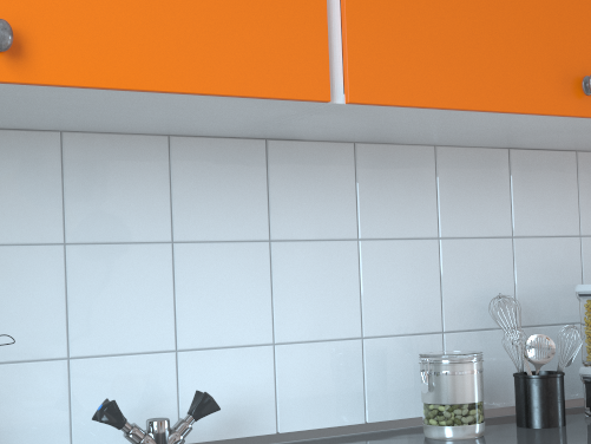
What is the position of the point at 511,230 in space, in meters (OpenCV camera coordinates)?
(0.45, 0.02, 2.15)

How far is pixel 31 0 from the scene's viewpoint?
136 cm

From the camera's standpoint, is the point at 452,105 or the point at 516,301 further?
the point at 516,301

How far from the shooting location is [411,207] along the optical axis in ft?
6.69

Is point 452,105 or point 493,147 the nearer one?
point 452,105

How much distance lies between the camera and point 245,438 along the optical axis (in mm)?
1839

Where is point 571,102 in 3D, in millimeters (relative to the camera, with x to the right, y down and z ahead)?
(470, -204, 1777)

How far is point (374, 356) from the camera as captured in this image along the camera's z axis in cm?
198

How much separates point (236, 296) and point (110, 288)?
231 millimetres

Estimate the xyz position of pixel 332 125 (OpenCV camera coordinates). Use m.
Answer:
(0.06, -0.16, 1.78)

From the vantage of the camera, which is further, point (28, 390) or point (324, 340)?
point (324, 340)

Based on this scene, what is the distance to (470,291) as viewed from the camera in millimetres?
2091

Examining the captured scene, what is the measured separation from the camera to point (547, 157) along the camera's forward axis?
221 centimetres

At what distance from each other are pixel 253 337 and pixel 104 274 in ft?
0.96

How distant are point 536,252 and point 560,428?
0.43m

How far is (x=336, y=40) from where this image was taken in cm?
158

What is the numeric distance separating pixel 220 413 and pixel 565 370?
2.62 ft

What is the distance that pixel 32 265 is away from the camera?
1691mm

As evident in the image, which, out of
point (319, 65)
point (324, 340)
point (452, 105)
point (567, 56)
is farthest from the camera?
point (324, 340)

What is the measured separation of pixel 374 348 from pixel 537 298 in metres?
0.41

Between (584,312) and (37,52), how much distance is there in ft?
3.93

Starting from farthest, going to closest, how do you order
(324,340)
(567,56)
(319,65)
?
(324,340)
(567,56)
(319,65)

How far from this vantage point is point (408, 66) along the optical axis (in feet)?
5.33
